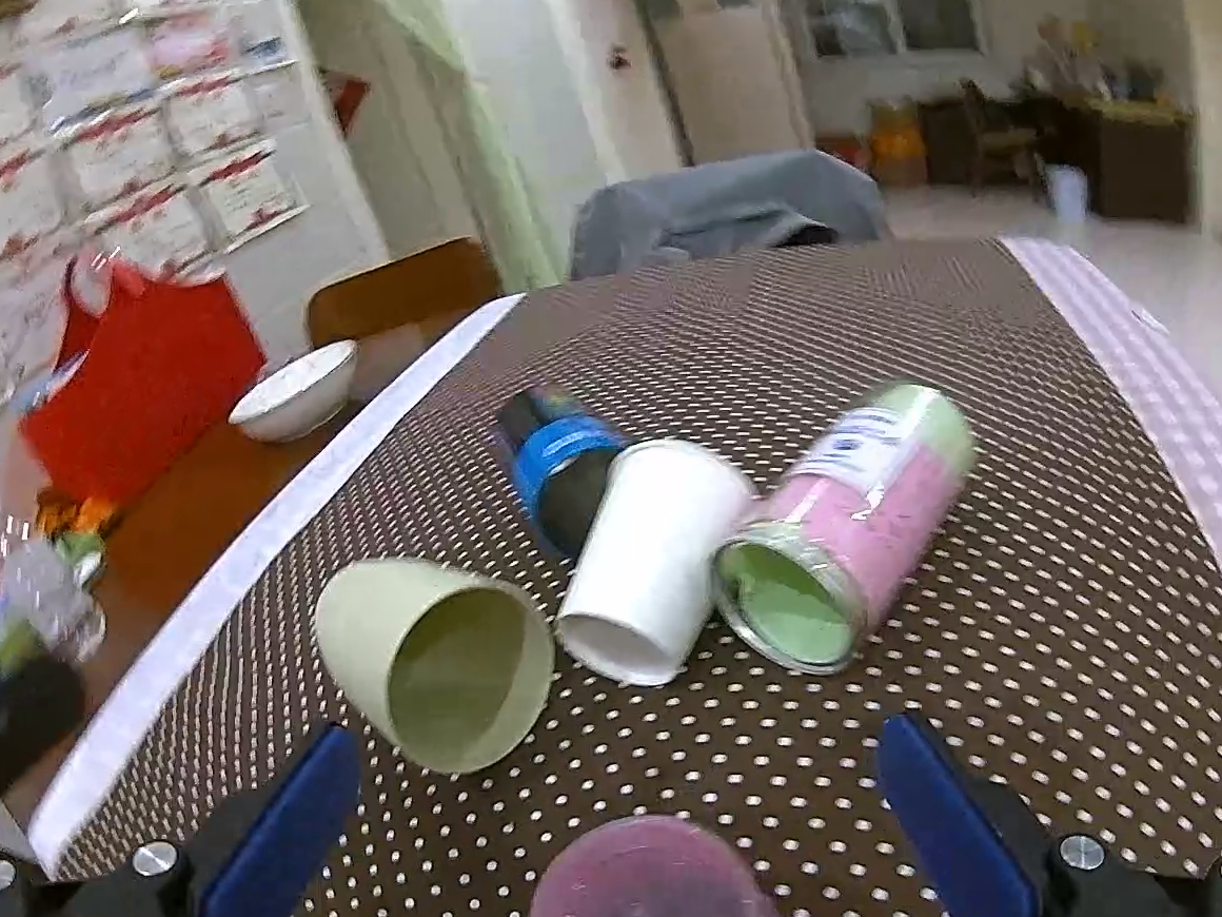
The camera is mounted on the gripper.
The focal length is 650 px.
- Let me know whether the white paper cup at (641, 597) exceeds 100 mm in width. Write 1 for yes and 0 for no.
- 0
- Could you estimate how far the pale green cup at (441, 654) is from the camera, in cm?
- 27.6 cm
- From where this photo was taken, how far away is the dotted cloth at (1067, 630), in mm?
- 223 mm
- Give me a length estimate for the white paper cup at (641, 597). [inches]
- 4.2 in
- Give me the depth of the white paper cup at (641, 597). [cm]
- 24.7 cm
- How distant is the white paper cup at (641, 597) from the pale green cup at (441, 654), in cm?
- 9.5 cm
